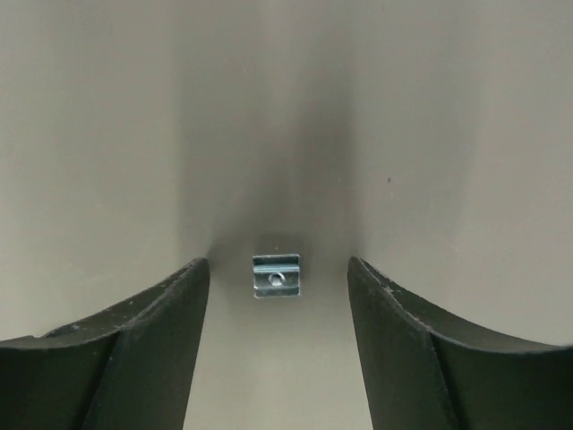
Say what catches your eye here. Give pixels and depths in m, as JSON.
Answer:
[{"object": "single square nut", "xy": [276, 275], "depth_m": 0.151}]

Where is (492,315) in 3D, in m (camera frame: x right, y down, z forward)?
(0.096, 0.045, 0.161)

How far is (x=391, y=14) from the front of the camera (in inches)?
5.04

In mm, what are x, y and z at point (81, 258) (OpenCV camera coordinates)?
(-89, 18, 150)

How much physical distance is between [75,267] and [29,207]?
3.1cm

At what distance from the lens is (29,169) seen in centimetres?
14.0

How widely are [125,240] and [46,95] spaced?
6.3cm

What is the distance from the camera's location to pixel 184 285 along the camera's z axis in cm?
11.0

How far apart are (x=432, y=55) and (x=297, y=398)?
16.3 centimetres

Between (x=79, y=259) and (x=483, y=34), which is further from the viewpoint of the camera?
(x=79, y=259)

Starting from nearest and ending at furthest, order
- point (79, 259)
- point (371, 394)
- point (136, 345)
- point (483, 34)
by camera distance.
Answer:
1. point (136, 345)
2. point (371, 394)
3. point (483, 34)
4. point (79, 259)

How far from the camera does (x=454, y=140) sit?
0.140 metres

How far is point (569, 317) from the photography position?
0.162m

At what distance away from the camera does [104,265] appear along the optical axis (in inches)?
5.96

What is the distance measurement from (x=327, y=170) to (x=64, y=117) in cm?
10.5

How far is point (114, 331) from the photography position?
0.072 meters

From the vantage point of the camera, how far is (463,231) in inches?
5.92
